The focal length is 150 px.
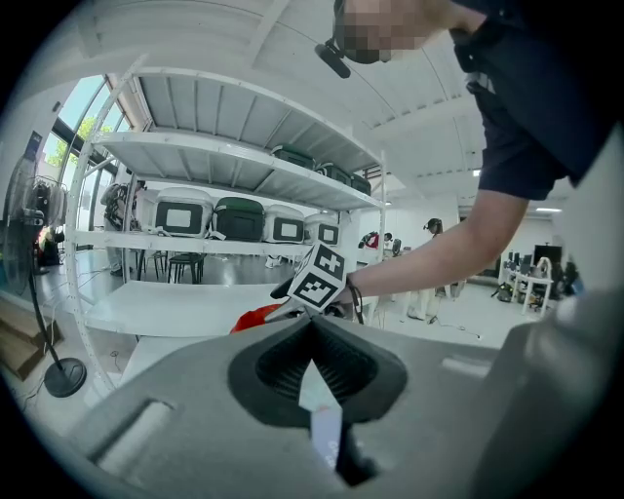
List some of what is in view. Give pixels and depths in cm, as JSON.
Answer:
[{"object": "container", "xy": [255, 317], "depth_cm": 36.4}]

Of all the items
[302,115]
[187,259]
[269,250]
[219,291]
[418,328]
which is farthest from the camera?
[418,328]

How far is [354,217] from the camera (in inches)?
64.75

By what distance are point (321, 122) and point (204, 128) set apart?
2.920 ft

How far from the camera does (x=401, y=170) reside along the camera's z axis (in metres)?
2.660

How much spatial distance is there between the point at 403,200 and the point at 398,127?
3317 mm

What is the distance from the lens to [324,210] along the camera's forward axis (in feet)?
5.294

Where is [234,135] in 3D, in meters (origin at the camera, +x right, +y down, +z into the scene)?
(-0.609, -0.884, 0.955)

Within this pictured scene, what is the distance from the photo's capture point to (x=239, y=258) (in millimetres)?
4359

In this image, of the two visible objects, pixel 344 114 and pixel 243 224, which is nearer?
pixel 243 224

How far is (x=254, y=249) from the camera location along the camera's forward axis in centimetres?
63.0

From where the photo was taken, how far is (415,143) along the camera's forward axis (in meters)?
1.945

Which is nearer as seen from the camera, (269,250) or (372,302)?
(269,250)

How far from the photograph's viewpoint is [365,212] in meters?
4.916

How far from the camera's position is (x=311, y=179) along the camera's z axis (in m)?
0.780

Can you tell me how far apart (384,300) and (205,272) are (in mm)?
3867

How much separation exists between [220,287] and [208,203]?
67.2 centimetres

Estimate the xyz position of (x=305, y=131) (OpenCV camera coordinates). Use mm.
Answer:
(-31, -823, 909)
